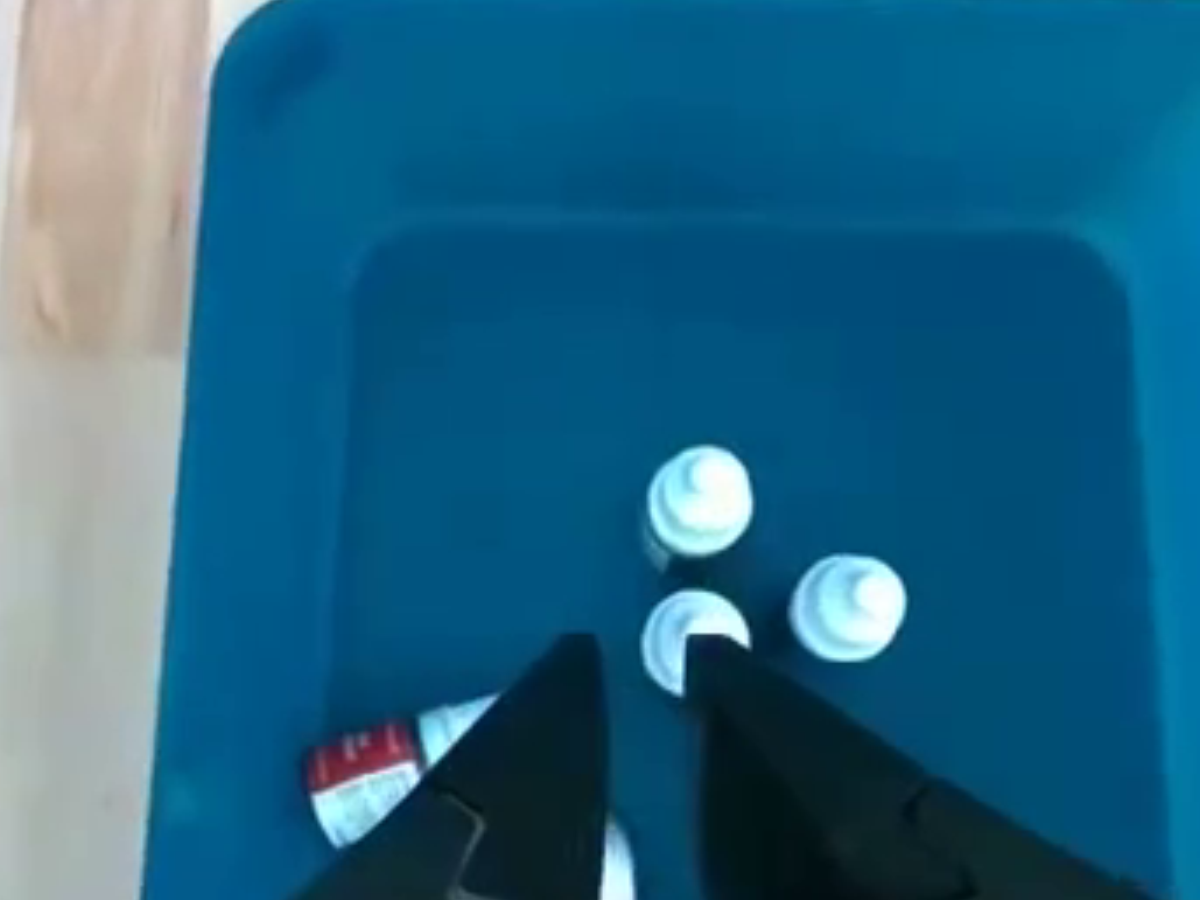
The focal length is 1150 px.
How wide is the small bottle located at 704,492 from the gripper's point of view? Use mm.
19 mm
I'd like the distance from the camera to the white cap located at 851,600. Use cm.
19.8 cm
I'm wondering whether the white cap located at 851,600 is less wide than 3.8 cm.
yes
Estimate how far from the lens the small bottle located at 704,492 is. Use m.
0.194 m
